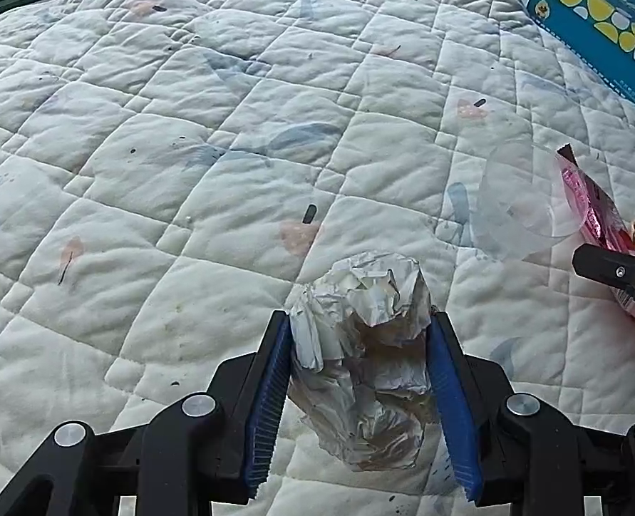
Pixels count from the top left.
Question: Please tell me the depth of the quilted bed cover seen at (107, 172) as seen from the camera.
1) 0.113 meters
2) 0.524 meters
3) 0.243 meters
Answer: 3) 0.243 meters

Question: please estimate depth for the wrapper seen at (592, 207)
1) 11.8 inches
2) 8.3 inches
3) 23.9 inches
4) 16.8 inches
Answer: 2) 8.3 inches

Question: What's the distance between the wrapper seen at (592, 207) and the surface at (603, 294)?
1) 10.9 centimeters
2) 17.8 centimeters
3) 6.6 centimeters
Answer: 3) 6.6 centimeters

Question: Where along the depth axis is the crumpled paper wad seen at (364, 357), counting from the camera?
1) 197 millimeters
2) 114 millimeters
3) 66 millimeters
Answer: 2) 114 millimeters

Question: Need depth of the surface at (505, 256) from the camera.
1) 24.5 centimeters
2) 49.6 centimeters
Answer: 1) 24.5 centimeters

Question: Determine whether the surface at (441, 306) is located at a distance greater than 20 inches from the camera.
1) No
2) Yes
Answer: 1) No

